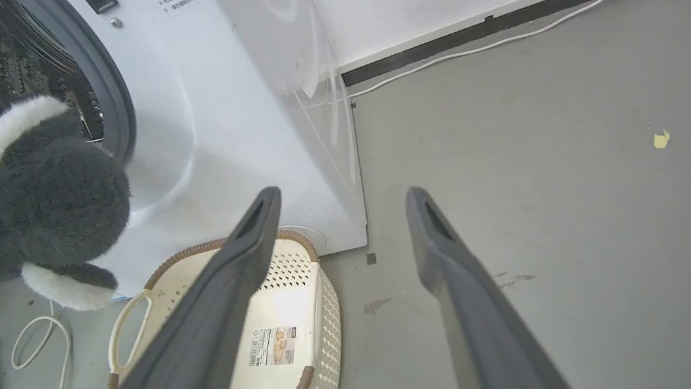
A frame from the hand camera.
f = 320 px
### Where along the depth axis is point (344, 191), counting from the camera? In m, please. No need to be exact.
I'd estimate 0.47 metres.

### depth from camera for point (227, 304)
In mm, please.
About 68 millimetres from the camera.

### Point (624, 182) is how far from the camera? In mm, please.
Somewhere near 483 millimetres.

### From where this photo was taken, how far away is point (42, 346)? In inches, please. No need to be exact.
That's 27 inches.

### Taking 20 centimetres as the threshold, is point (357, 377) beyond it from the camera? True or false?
True

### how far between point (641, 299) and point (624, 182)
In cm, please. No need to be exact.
Best guess: 18 centimetres.

